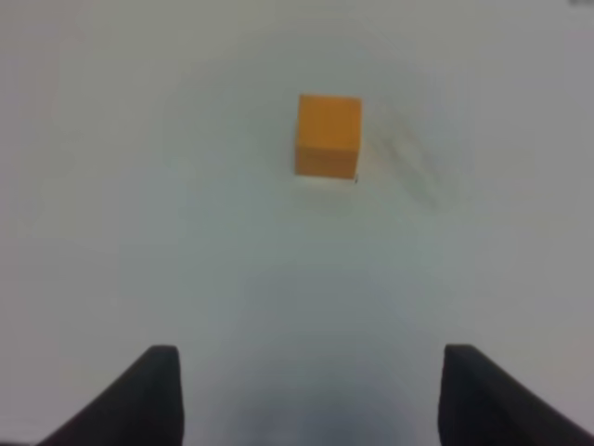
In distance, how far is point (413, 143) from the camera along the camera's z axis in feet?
1.011

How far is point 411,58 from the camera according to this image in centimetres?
33.3

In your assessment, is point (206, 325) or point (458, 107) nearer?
point (206, 325)

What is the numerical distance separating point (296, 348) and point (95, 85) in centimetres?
19.0

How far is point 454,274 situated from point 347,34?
0.521 ft

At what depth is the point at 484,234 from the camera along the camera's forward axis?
0.286 metres

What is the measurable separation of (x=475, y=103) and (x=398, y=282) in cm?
11.7

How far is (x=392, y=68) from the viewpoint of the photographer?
1.083 feet

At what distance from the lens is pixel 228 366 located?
0.261 m

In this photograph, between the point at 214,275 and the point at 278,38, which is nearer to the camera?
the point at 214,275

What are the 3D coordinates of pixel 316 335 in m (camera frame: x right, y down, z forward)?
(0.010, 0.055, 0.266)

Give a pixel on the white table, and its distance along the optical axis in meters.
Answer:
[112, 233], 0.288 meters

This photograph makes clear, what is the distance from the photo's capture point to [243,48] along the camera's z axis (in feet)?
1.106

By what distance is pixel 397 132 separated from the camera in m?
0.311

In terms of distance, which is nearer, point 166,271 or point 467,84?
point 166,271

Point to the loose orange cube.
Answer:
(327,135)

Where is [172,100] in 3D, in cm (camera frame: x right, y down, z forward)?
(-7.0, -6.7, 32.2)

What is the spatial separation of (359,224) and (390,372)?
0.243 ft

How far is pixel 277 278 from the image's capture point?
10.92 inches
